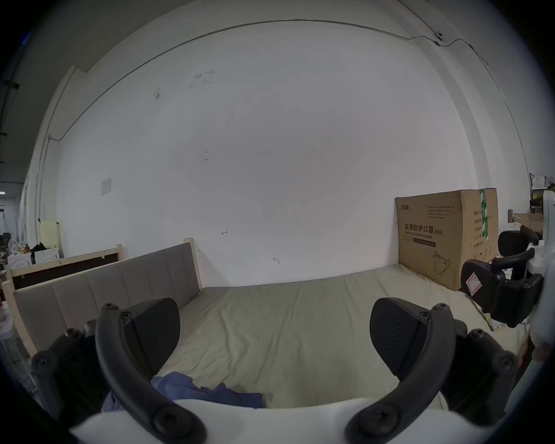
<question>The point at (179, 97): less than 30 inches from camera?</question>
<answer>No.</answer>
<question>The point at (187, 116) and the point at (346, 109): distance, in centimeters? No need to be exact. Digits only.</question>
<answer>125</answer>
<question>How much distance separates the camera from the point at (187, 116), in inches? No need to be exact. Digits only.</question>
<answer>43</answer>
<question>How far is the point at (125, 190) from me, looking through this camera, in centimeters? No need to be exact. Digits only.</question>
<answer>116</answer>
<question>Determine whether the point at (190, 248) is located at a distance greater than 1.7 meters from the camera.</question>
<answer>No.</answer>
